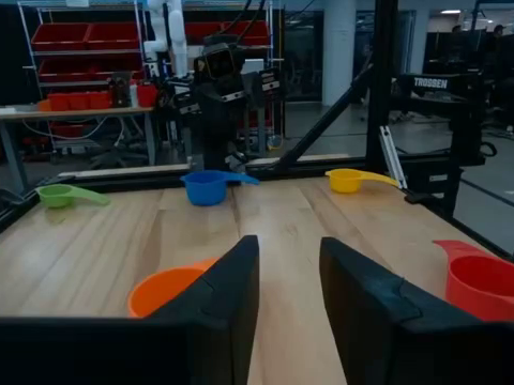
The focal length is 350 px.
The distance from the fingertips to the red measuring cup is 0.350 m.
